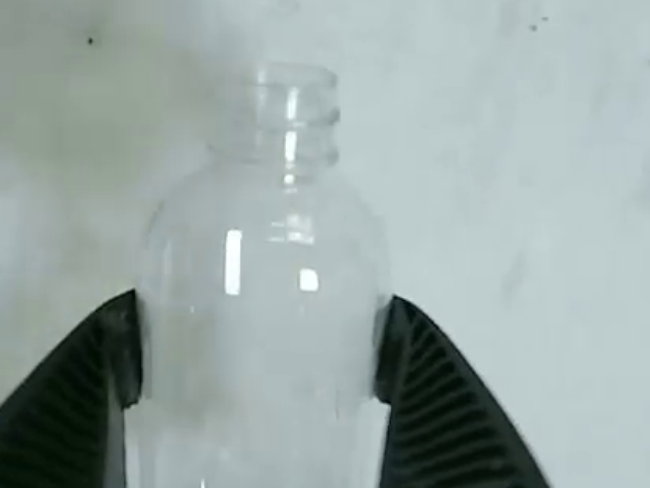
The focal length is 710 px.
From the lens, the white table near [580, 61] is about 0.165 m away.
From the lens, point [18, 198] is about 0.150 m away.
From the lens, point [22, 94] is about 0.142 m away.
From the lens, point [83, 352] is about 0.114 m away.
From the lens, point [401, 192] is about 0.167 m away.
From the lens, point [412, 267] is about 0.175 m away.
